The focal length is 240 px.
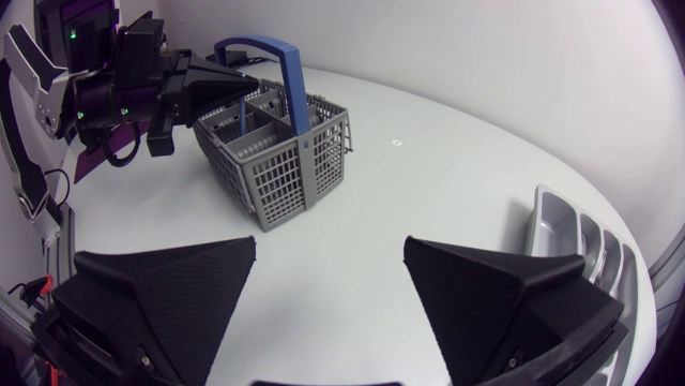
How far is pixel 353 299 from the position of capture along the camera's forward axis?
0.762 feet

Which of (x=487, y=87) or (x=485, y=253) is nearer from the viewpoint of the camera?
(x=485, y=253)

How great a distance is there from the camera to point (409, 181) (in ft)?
1.195

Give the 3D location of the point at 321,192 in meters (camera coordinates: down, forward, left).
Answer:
(0.016, 0.330, 0.015)

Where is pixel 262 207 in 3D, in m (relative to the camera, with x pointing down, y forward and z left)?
(0.030, 0.266, 0.079)

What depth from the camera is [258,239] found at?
29.2 centimetres

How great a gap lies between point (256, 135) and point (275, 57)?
82.5 cm

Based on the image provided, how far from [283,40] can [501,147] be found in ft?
2.825

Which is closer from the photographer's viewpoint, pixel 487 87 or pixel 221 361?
pixel 221 361

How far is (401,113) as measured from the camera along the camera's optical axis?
0.539 metres

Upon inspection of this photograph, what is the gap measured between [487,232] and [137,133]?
0.457 meters

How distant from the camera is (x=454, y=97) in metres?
0.572

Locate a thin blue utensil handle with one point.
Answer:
[242, 120]

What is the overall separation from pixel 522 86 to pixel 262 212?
2.030 feet

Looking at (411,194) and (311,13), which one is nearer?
(411,194)

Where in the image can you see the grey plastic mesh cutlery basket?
(285, 171)

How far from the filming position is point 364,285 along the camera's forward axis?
0.802 feet

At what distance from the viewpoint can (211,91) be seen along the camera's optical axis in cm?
20.5

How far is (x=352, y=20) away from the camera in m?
0.629
